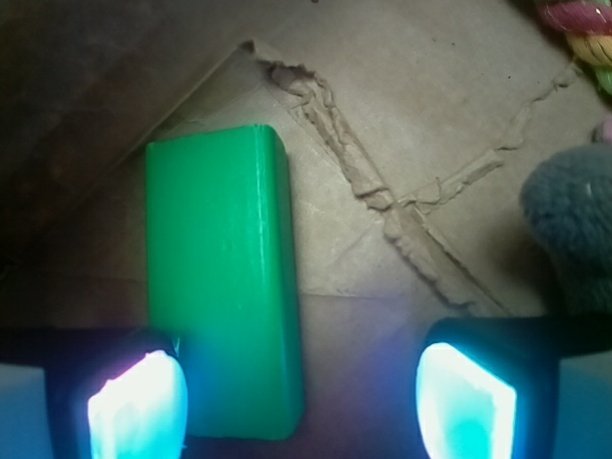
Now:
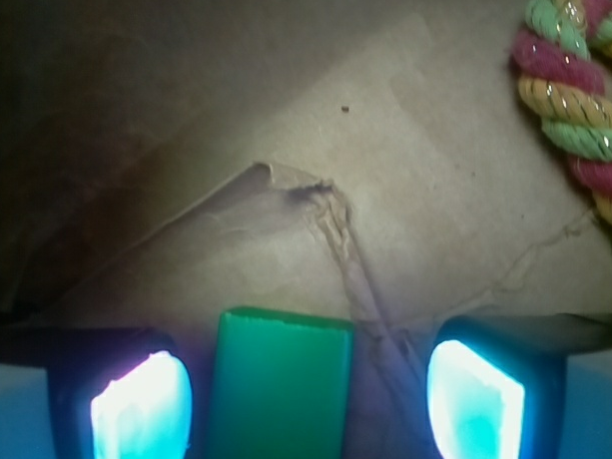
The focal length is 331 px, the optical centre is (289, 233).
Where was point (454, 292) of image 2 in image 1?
[456, 159]
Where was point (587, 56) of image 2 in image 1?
out of view
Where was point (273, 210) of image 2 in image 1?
[254, 108]
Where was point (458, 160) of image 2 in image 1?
[435, 32]
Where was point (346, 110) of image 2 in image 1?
[316, 0]
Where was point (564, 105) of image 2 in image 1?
out of view
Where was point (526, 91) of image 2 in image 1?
out of view
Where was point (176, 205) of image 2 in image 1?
[150, 121]
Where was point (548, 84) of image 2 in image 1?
out of view
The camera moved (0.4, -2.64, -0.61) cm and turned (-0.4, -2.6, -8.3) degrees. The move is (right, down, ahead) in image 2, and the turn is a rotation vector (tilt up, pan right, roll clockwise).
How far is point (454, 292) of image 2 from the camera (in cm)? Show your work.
Same point in image 1: (456, 159)
Lens distortion: small
With the camera's turn undone = (456, 159) rotated by (0.4, 2.6, 8.3) degrees = (485, 181)
Shift in y = 181 - 292 = -111 px
Pixels from centre = 181 - 233 = -52 px
Depth = (focal length · move down - pixels from centre · move ahead) / shift = (331 · (-2.64) - (-52) · (-0.61)) / (-111) = (-873.84 - 31.72) / (-111) = -905.56 / (-111) = 8.2 cm
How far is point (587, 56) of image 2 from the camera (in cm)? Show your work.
Same point in image 1: out of view, so can't triangulate
Estimated depth ≈ 6.9 cm
